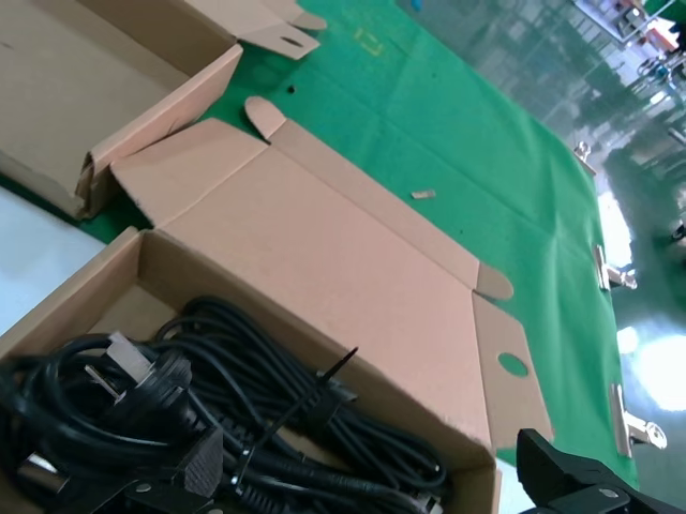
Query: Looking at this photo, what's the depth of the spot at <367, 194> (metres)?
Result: 0.398 m
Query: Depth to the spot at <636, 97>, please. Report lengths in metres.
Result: 4.707 m
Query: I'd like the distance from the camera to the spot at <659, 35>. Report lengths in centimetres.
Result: 517.4 cm
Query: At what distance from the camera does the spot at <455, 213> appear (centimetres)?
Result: 46.0 cm
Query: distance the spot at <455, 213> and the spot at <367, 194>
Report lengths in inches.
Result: 4.6 in
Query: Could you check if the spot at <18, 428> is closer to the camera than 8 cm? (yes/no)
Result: no
